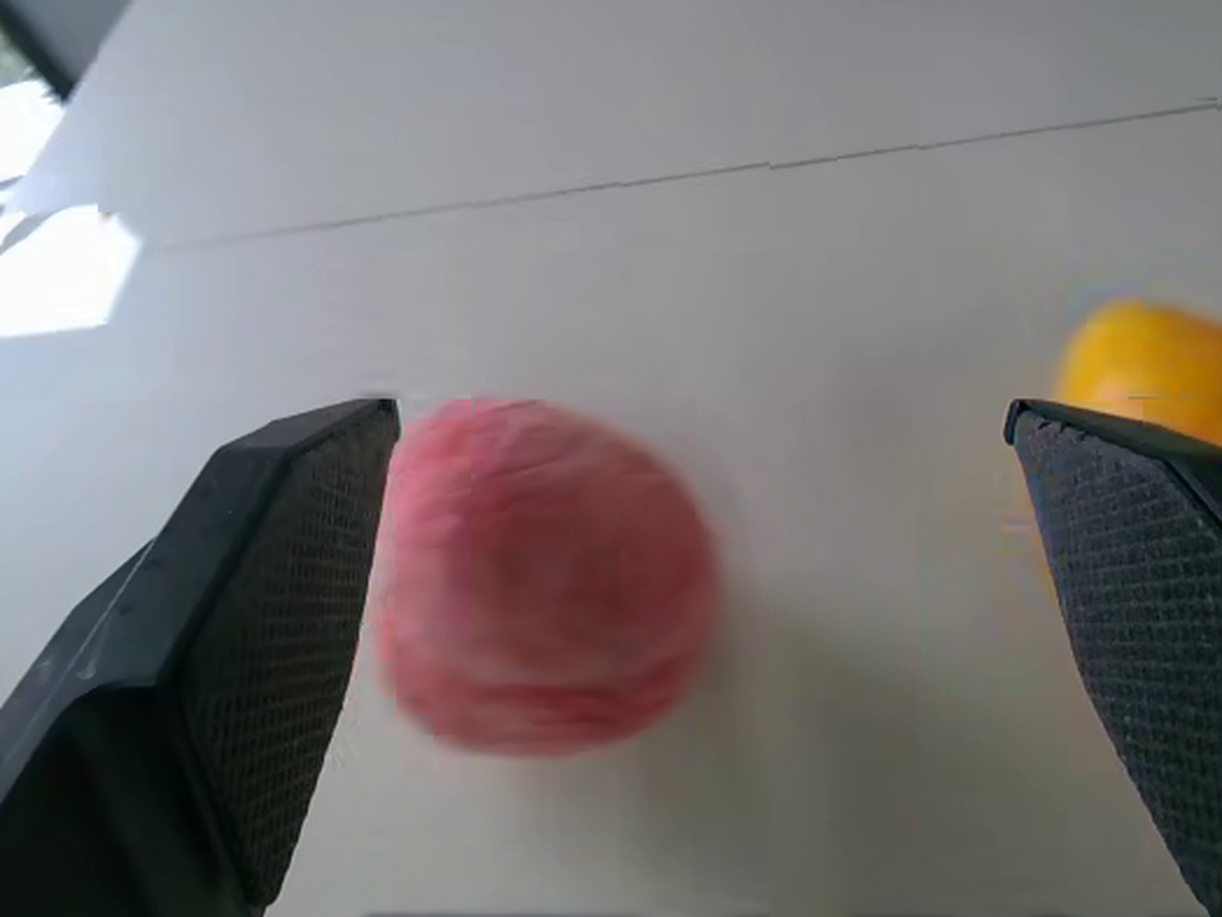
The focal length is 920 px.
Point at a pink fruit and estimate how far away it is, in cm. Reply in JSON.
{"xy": [546, 572], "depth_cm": 14.2}
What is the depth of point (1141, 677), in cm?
7.7
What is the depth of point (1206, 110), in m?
0.244
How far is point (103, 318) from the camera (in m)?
0.292
